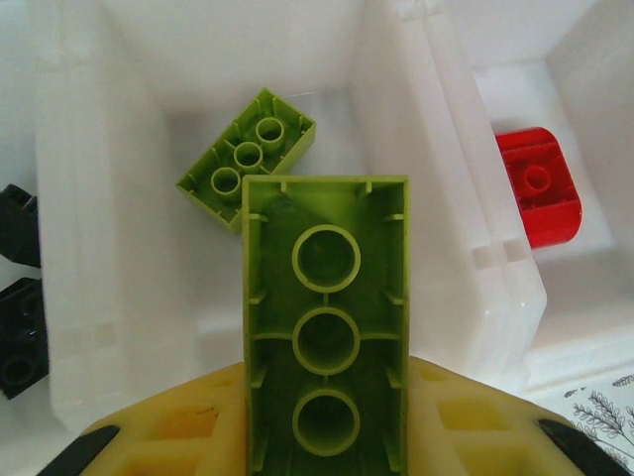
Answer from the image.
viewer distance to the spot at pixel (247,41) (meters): 0.164
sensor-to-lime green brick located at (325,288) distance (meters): 0.071
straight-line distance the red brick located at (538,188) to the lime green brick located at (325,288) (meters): 0.157
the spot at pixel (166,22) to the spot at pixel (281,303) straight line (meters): 0.127
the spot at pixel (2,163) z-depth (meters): 0.193
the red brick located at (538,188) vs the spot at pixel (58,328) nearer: spot at pixel (58,328)
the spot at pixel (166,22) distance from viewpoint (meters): 0.146
